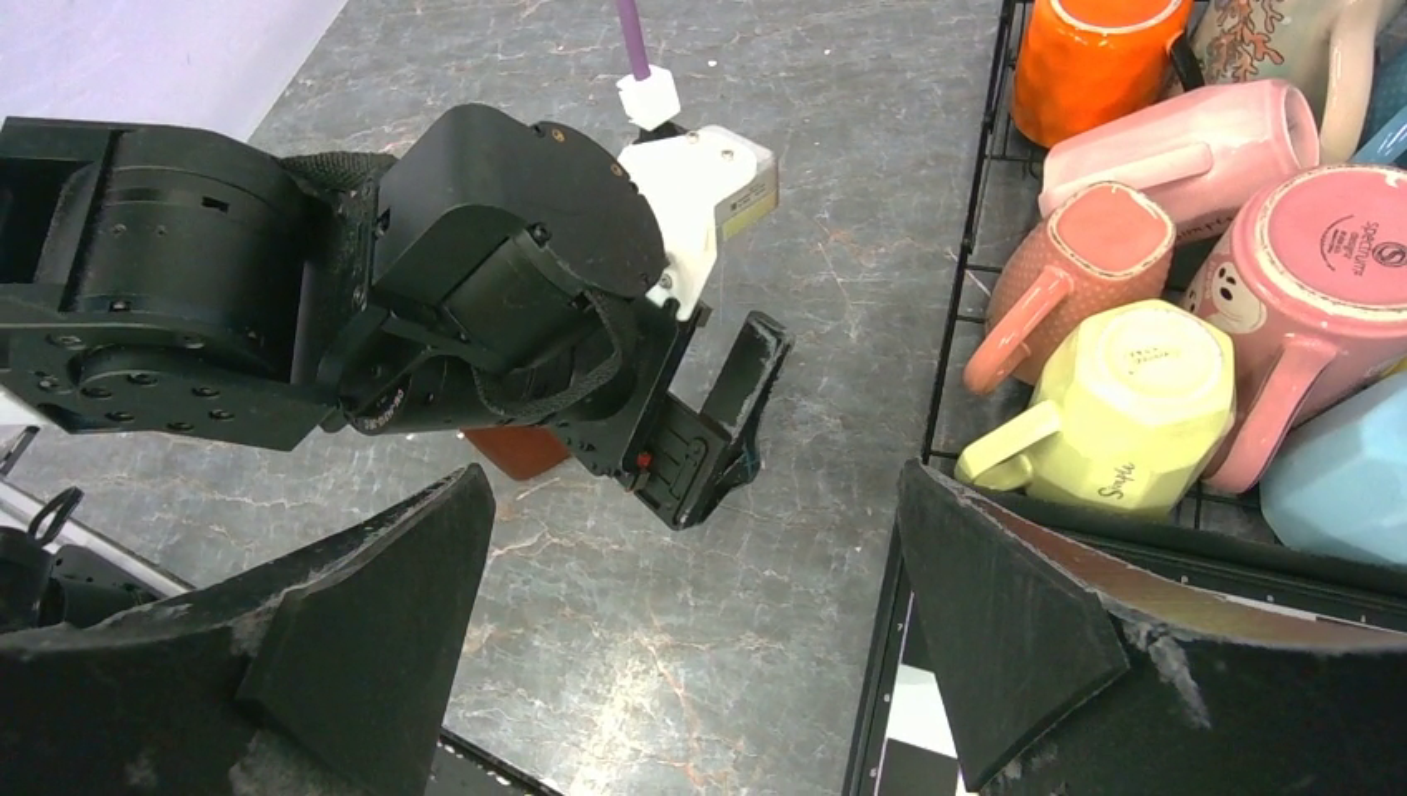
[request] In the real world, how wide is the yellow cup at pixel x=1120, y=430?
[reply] In reality, the yellow cup at pixel x=1120, y=430 is 109 millimetres wide.
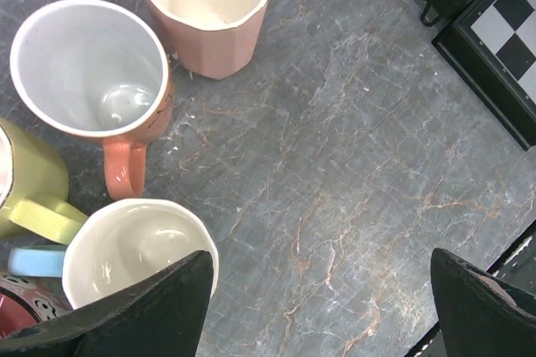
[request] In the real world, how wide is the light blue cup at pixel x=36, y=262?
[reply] In reality, the light blue cup at pixel x=36, y=262 is 17 millimetres wide.
